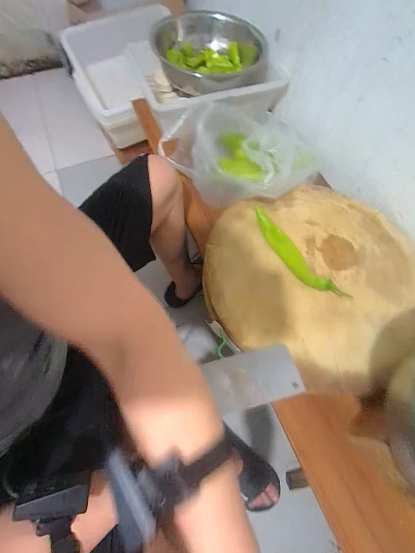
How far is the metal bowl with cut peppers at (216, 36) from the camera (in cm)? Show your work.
Opposite edges: (151, 46), (267, 46)
Real span ≈ 34.0 cm
Apparent span = 267 - 151 = 116 px
Focal length ≈ 250 px
Depth = focal length × real span / apparent span = 250 × 34.0 / 116 = 73.3 cm
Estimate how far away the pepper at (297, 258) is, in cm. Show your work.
Opposite edges: (254, 205), (346, 297)
Real span ≈ 26.3 cm
Apparent span = √((346 - 254)² + (297 - 205)²) = 130 px
Depth = focal length × real span / apparent span = 250 × 26.3 / 130 = 50.6 cm
